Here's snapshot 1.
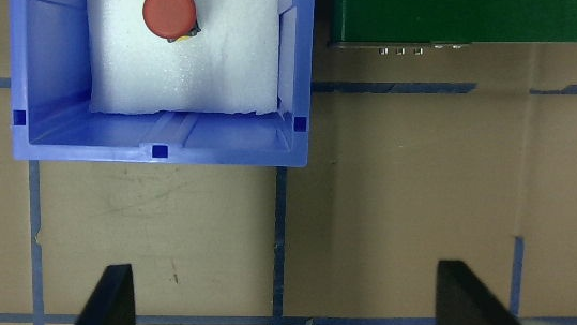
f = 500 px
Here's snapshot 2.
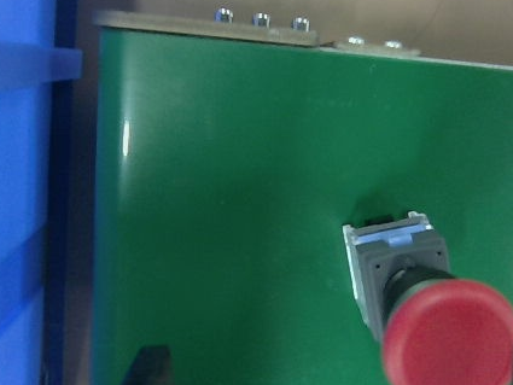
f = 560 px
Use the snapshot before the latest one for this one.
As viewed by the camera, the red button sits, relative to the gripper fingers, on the left.
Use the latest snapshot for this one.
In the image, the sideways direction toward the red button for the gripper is right.
